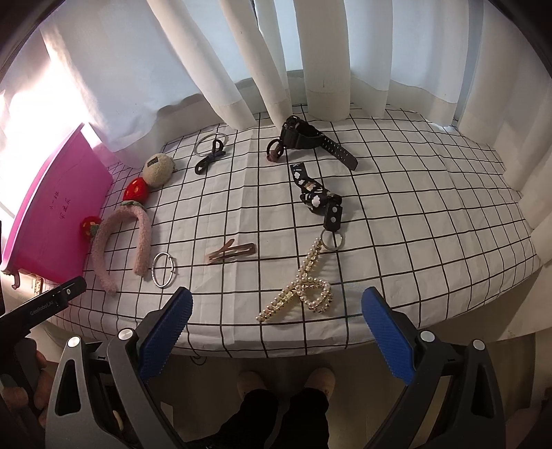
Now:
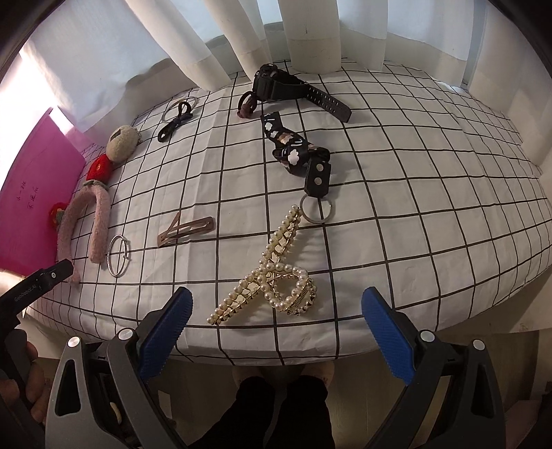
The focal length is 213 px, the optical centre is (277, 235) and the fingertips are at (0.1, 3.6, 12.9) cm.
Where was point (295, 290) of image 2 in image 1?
[320, 295]
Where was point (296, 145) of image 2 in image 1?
[318, 192]
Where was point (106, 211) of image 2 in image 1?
[148, 230]
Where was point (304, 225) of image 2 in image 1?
[323, 251]
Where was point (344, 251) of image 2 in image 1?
[351, 269]
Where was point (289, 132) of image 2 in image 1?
[312, 181]
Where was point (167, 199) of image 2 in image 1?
[211, 226]
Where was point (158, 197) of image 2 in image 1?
[202, 223]
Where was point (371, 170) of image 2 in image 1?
[371, 210]
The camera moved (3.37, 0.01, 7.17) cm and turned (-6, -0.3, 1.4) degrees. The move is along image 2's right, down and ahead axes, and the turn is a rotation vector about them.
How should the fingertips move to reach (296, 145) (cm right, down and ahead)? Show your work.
Match in image 1: (318, 192)
Lens distortion: small
Corrected for the turn = (318, 192) rotated by (6, 0.3, -1.4) degrees = (319, 167)
Shift in x = 319 - 296 = 23 px
Pixels from centre = 319 - 277 = 42 px
Depth = (focal length * move right - pixels from centre * move ahead) / shift = (213 * 3.37 - 42 * 7.17) / 23 = (717.81 - 301.14) / 23 = 416.67 / 23 = 18.1 cm
Right of the camera ~ 1.7 cm
Down from the camera ~ -8.2 cm
From the fingertips = (right, down, depth) - fingertips = (1.7, -8.2, 18.1) - (0.1, 3.6, 12.9) = (1.6, -11.8, 5.2) cm
Would closing now pinch that exact spot? no
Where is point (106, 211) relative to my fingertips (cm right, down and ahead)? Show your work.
Match in image 1: (148, 230)
Lens distortion: too large to triangulate
Depth ~ 22.6 cm
Right of the camera ~ -23.9 cm
Down from the camera ~ -3.4 cm
From the fingertips = (right, down, depth) - fingertips = (-23.9, -3.4, 22.6) - (0.1, 3.6, 12.9) = (-24.0, -7.0, 9.7) cm
Would closing now pinch that exact spot? no
